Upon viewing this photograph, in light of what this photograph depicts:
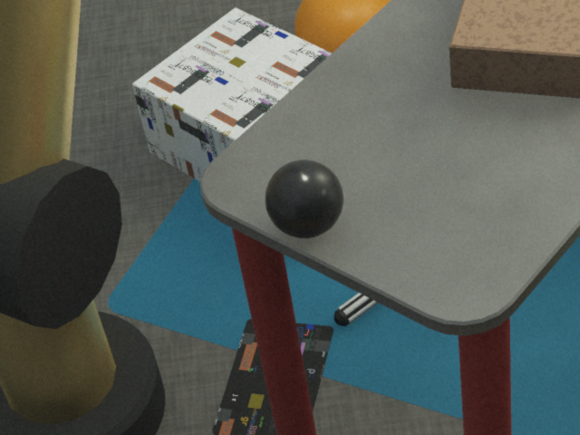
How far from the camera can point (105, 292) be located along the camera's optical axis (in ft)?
2.848

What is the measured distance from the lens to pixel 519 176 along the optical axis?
555 millimetres

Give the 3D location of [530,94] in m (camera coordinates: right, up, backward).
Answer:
(0.103, 0.052, -0.588)

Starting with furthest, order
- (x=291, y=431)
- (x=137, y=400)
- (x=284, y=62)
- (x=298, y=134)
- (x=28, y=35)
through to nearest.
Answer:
1. (x=284, y=62)
2. (x=137, y=400)
3. (x=291, y=431)
4. (x=28, y=35)
5. (x=298, y=134)

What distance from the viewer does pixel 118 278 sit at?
875mm

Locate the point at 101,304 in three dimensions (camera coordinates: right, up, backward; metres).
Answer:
(-0.118, -0.054, -0.861)

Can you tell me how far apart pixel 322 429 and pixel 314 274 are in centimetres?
11.8

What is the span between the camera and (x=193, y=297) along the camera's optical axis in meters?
0.855

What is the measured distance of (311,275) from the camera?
0.857 m

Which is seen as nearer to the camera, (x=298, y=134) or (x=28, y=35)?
(x=298, y=134)

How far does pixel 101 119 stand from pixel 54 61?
349 millimetres

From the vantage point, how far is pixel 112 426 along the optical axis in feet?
2.458

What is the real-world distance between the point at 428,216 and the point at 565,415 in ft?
0.853

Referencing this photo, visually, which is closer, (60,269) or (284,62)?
(60,269)

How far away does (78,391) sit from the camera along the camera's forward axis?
74.4cm

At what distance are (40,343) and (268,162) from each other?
0.198m

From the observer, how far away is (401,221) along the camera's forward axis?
0.545m
